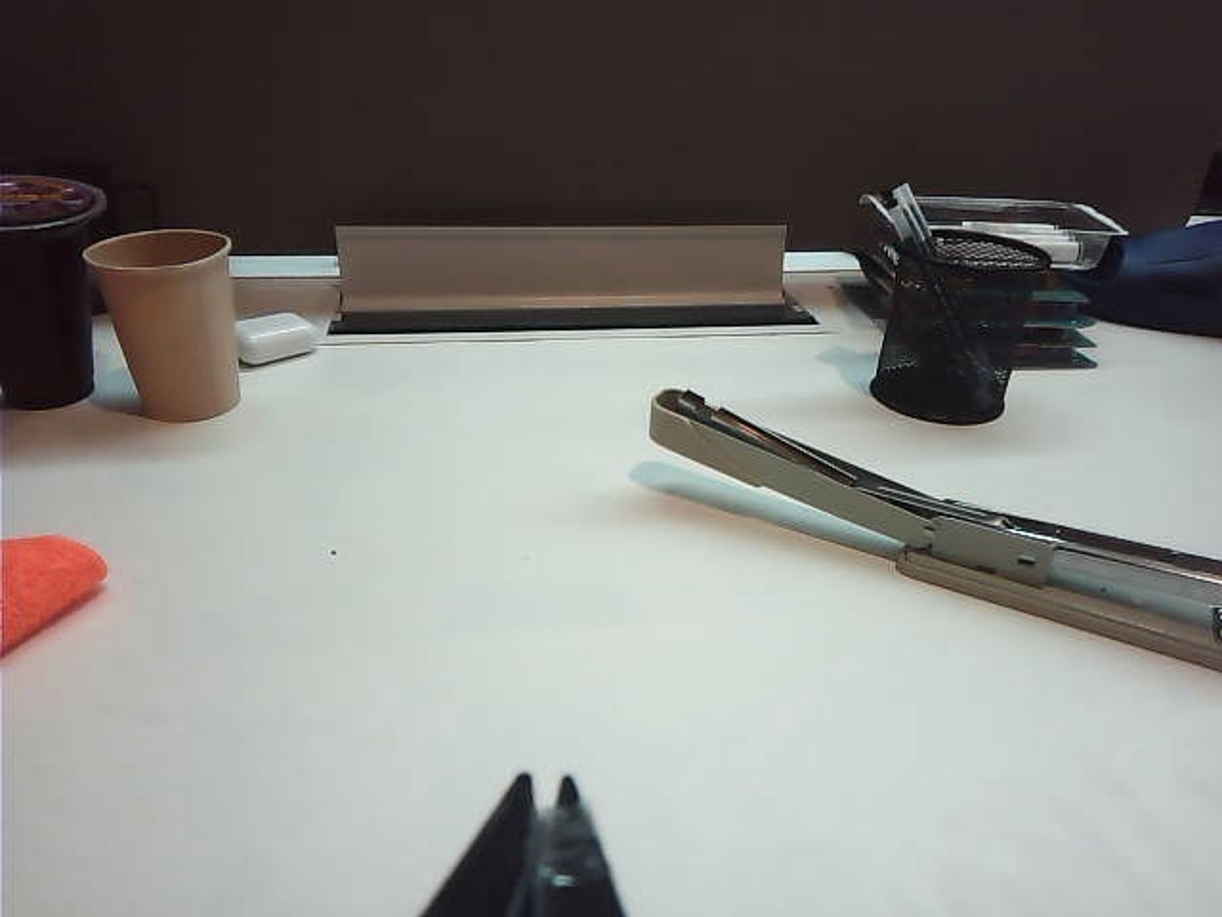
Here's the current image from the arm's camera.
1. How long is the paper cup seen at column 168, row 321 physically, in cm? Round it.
About 11 cm, I think.
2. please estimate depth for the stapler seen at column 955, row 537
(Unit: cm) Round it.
Approximately 38 cm.
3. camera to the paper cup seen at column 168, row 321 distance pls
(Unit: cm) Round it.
The paper cup seen at column 168, row 321 sits about 48 cm away.
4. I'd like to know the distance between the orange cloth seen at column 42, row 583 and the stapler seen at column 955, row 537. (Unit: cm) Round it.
About 38 cm, straight-line.
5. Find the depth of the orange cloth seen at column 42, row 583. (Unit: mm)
Close to 339 mm.
